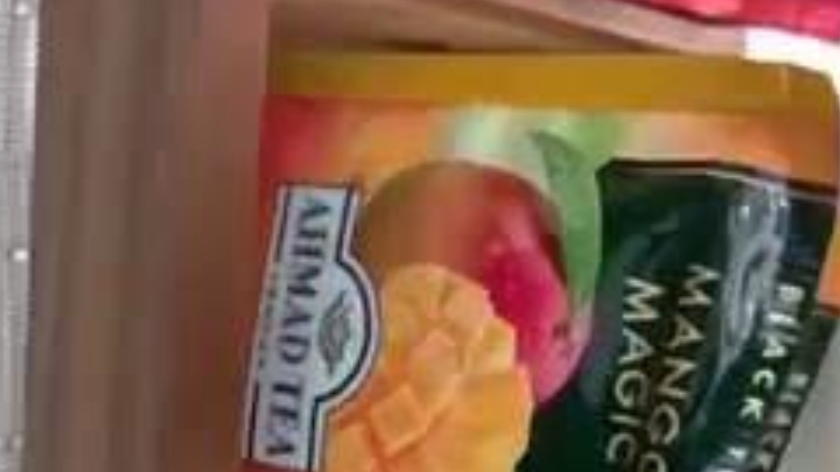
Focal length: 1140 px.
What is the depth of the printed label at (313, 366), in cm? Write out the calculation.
Actual span ≈ 3.2 cm
Edge pixels: (299, 469), (339, 185)
Apparent span = √((339 - 299)² + (469 - 185)²) = 287 px
Distance from the camera = focal length · actual span / apparent span = 1140 · 3.2 / 287 = 12.7 cm
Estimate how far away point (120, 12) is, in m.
0.123
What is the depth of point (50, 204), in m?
0.141
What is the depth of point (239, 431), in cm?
11.8
